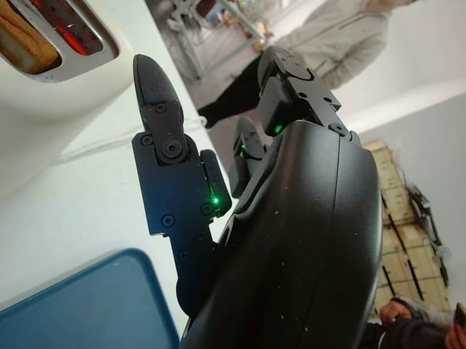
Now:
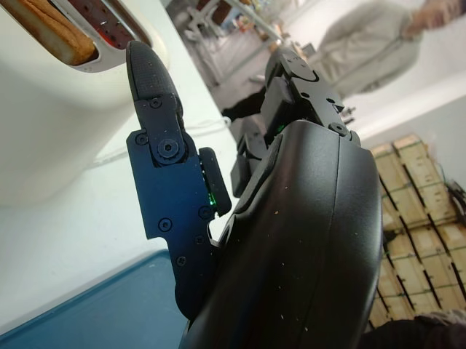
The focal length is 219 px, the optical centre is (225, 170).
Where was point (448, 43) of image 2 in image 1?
[419, 56]
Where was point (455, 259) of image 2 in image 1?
[411, 256]
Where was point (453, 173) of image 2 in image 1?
[414, 178]
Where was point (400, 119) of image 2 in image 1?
[370, 125]
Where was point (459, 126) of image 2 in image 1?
[422, 134]
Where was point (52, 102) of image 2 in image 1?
[11, 110]
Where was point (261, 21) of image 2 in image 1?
[245, 19]
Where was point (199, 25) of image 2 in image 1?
[182, 15]
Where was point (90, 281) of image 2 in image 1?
[51, 280]
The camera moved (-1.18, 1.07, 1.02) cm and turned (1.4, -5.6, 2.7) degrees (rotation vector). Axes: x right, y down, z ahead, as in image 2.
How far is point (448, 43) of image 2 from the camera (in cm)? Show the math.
In image 1: (419, 56)
Lens distortion: too large to triangulate
Depth by eye ~ 256.0 cm
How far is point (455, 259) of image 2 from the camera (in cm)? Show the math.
In image 1: (411, 256)
Lens distortion: too large to triangulate
Depth by eye ~ 220.3 cm
